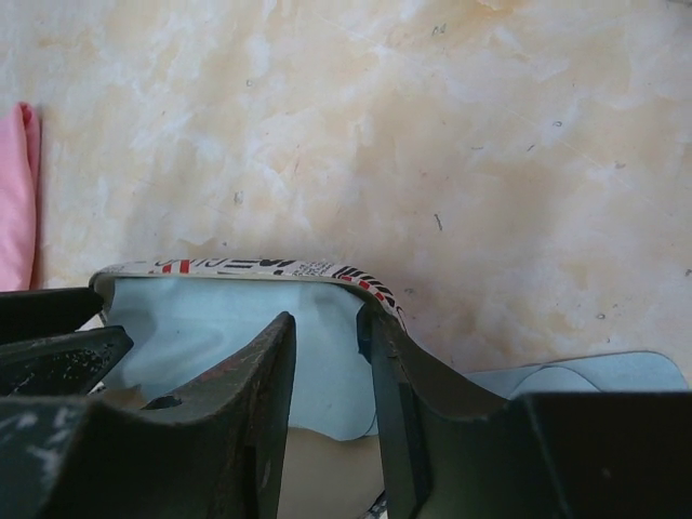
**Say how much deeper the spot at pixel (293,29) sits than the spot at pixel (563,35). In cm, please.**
about 5.6 centimeters

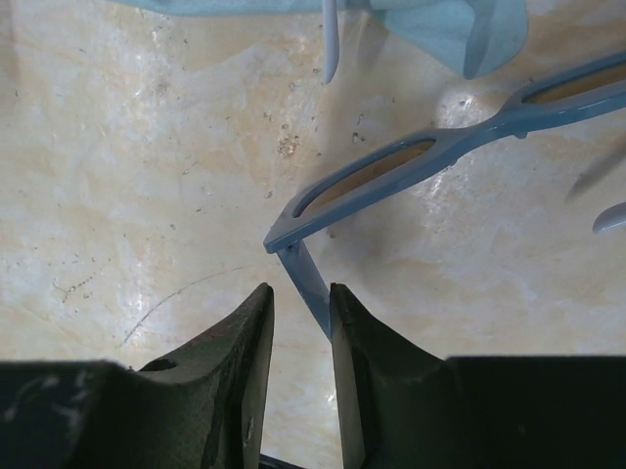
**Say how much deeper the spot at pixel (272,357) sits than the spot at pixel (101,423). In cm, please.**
about 17.4 centimeters

